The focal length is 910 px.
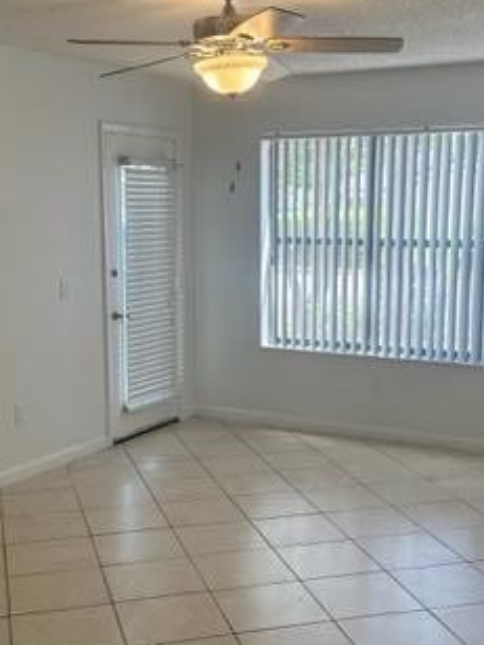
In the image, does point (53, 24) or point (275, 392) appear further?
point (275, 392)

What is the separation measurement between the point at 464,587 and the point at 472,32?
2616 mm

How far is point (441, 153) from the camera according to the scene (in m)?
5.66

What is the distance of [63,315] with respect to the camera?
5404 mm

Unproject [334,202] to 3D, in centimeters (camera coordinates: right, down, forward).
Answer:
(61, -79, 606)

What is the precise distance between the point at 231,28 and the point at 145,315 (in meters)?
3.14

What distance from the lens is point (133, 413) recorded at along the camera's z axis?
6050 mm

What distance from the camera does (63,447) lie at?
5.49 m

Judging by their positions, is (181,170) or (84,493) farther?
(181,170)

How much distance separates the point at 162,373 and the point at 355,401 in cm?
135

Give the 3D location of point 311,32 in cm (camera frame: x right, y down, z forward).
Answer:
(33, -138, 440)

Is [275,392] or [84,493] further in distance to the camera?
[275,392]

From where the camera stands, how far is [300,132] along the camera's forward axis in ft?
20.0

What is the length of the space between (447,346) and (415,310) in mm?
305

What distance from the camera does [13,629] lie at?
3.31 meters

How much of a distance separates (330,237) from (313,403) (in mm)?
1151

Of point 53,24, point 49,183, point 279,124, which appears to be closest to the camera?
point 53,24

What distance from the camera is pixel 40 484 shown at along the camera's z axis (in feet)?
16.6

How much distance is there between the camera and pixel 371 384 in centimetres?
608

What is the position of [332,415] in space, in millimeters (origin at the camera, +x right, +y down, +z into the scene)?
(624, 648, 6245)

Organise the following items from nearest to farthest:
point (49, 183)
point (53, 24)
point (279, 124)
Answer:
1. point (53, 24)
2. point (49, 183)
3. point (279, 124)

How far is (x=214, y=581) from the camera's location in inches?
147

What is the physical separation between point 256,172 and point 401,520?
2792 millimetres
